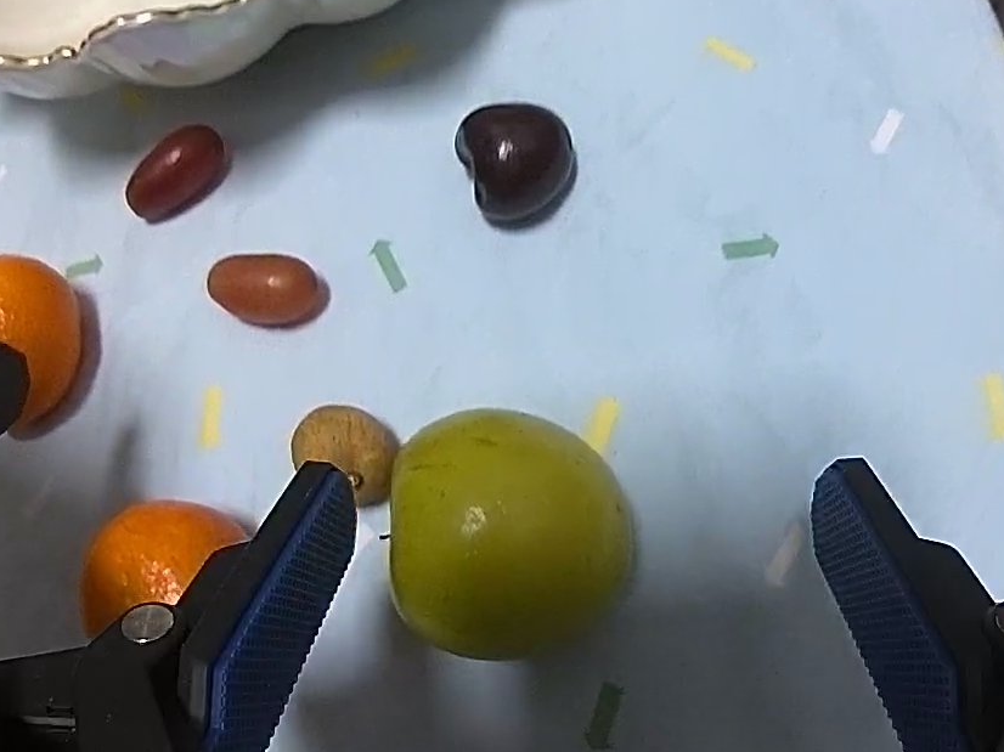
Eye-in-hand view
**Question:** Does moving the green fruit at (507, 515) a short way to the right in the image take it farther from the orange fruit at (148, 548)?
**Answer:** Yes

**Question:** Tap the orange fruit at (148, 548) on its right side, camera view. Does the orange fruit at (148, 548) end up farther or closer, relative to the dark cherry at (513, 148)?
**Answer:** Farther

**Question:** Scrolling through this picture from its lower end, which of the green fruit at (507, 515) or the dark cherry at (513, 148) do you come across first?
**Answer:** The green fruit

